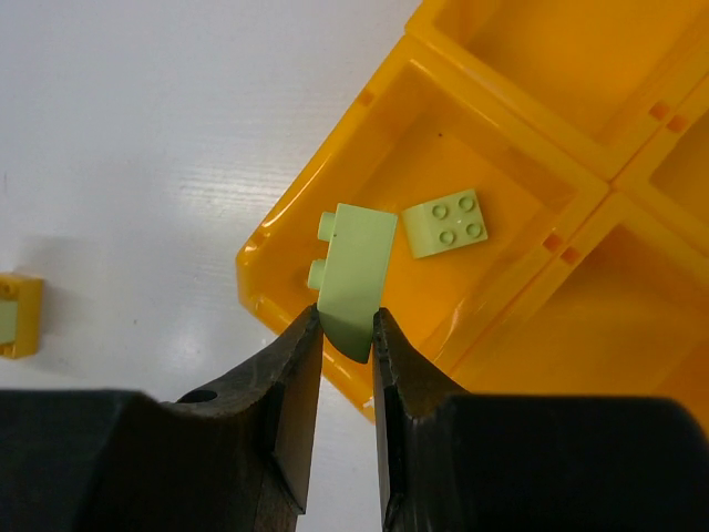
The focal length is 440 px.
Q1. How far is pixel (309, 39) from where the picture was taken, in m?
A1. 0.287 meters

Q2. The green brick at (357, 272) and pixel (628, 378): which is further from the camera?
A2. pixel (628, 378)

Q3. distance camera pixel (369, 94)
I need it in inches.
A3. 8.0 inches

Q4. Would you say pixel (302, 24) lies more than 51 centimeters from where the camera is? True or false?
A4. false

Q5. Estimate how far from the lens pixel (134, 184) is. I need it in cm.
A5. 32.3 centimeters

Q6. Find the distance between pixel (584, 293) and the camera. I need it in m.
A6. 0.259 meters

